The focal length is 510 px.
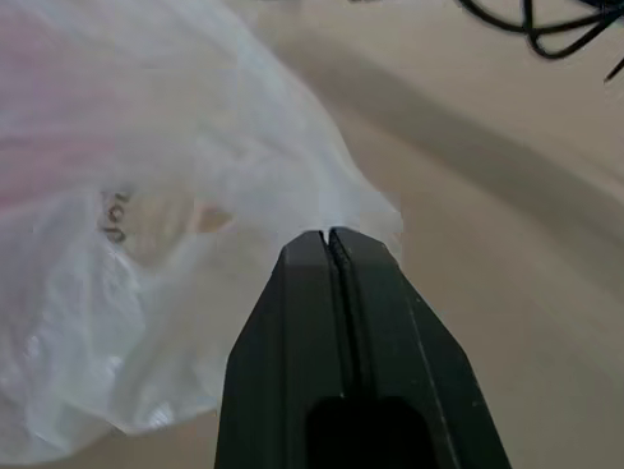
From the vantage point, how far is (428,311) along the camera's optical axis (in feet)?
0.237

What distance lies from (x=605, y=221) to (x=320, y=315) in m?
0.295

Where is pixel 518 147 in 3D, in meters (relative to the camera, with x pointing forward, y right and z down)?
(0.337, 0.135, -0.057)

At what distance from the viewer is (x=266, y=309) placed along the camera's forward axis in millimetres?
71

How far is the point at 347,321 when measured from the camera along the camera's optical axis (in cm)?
6.8

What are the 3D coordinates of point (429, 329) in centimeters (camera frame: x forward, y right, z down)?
(6.9, 1.5, 1.3)

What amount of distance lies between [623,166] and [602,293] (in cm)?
13.1

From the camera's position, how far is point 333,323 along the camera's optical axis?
0.066 m

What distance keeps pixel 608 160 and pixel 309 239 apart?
338 millimetres

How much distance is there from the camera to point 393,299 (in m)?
0.072

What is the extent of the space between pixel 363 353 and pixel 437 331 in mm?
12

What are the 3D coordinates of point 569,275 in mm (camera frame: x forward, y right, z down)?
(268, 131, 21)

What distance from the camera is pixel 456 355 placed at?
0.219 feet

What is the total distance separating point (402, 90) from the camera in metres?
0.347

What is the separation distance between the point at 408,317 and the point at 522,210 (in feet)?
0.821

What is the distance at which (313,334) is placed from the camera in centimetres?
6.4

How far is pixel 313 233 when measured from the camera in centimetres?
8.7
